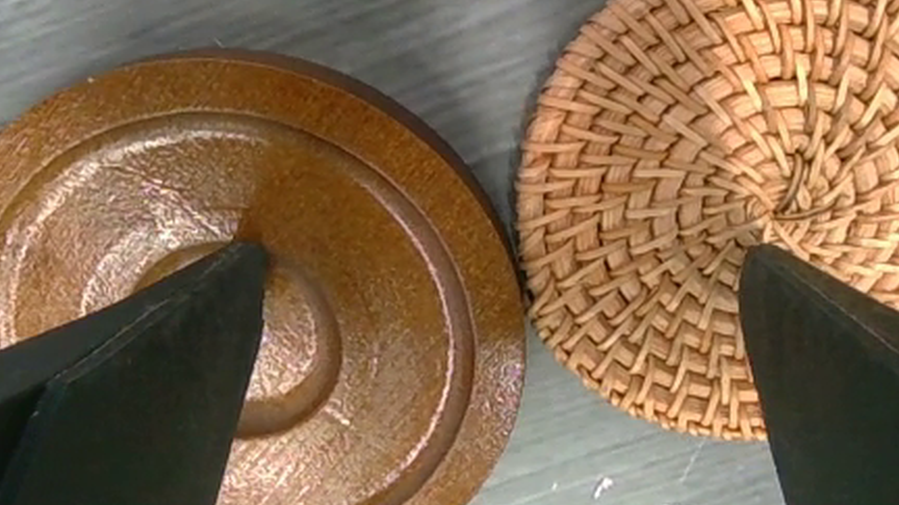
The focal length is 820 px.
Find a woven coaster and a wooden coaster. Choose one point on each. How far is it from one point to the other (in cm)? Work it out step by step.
Woven coaster: at (808, 92), depth ~ 14.0 cm
Wooden coaster: at (383, 393), depth ~ 14.9 cm
Gap in the image plane ~ 9.2 cm
Depth gap = 14.9 - 14.0 = 0.9 cm
Straight-line distance = sqrt(gap in the image plane**2 + depth gap**2) = sqrt(9.2**2 + 0.9**2) = 9.2 cm
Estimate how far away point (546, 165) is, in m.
0.144
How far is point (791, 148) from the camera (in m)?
0.142
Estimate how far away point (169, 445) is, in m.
0.109
